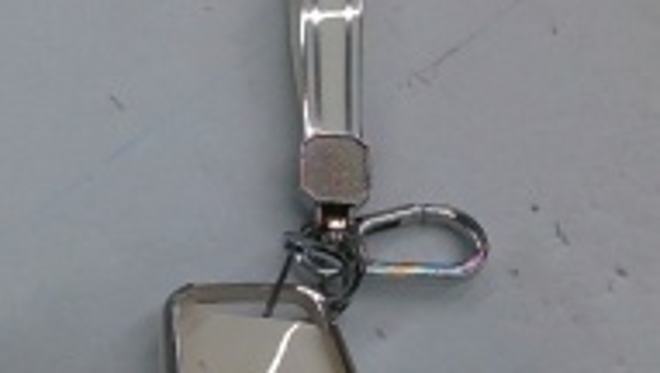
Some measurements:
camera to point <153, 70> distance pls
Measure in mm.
I'd say 200 millimetres.

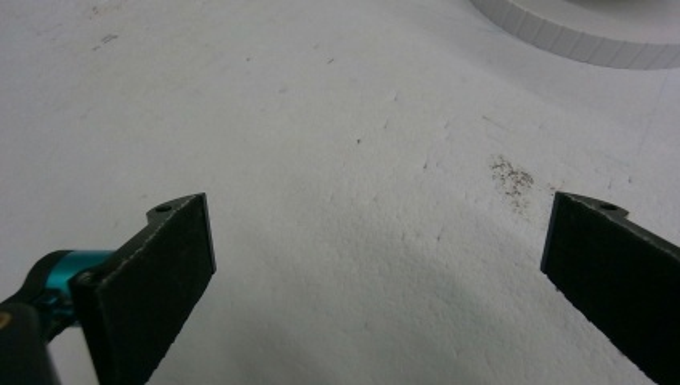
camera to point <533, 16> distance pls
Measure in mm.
I'd say 189 millimetres.

